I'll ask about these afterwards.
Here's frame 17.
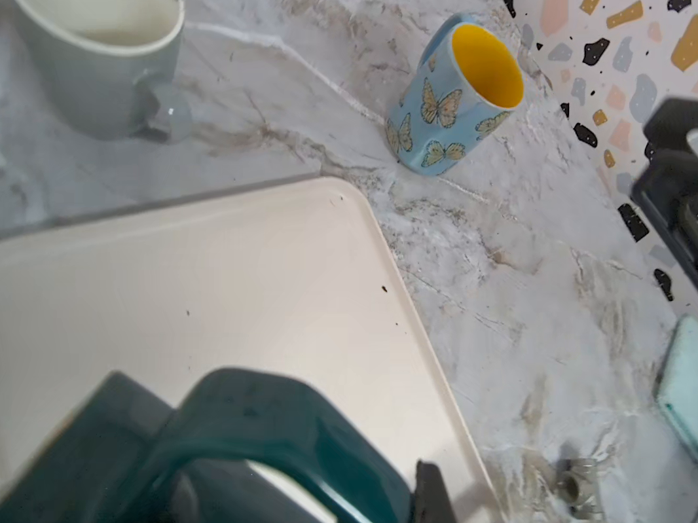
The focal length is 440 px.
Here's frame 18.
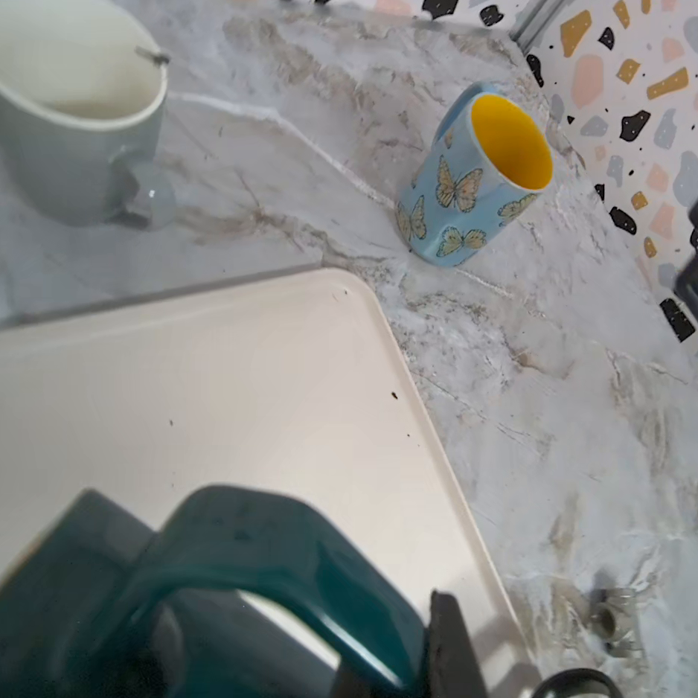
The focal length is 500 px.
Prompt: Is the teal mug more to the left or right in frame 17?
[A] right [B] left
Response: A

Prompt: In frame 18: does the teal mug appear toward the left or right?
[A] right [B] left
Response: A

